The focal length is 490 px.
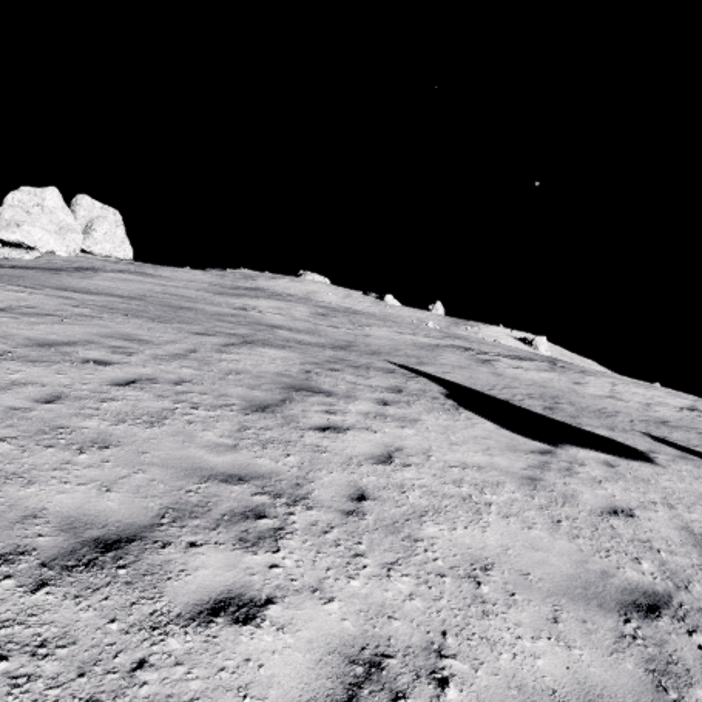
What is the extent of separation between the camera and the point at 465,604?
4376 millimetres

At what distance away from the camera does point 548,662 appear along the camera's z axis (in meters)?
3.98

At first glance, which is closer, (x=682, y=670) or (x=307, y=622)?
(x=307, y=622)

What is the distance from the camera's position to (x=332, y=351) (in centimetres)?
1487

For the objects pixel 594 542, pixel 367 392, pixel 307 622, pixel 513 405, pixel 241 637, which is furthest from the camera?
pixel 513 405

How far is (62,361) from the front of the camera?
7628mm

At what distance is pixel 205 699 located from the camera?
114 inches

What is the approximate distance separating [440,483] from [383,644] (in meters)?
3.17

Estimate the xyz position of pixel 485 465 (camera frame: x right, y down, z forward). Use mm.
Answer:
(1990, 1710, 7827)

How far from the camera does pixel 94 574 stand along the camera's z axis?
3.53 metres

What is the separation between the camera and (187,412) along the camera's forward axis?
687 cm

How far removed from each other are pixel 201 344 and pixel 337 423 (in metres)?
4.52

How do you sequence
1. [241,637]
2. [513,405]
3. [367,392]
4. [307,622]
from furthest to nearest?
[513,405], [367,392], [307,622], [241,637]

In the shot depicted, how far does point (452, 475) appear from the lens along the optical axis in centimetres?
707

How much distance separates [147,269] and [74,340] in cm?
3355

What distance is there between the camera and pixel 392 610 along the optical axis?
13.3 ft

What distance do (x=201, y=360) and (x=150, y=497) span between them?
17.6ft

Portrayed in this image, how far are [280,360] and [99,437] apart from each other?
19.8ft

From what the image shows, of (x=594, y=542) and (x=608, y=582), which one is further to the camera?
(x=594, y=542)

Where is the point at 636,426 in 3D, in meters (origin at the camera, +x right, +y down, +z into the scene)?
(7.31, 1.92, 13.71)

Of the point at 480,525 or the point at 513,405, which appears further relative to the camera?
the point at 513,405

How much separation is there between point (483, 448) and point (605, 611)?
3881 mm

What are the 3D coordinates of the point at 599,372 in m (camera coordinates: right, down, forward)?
(12.57, 1.03, 26.74)
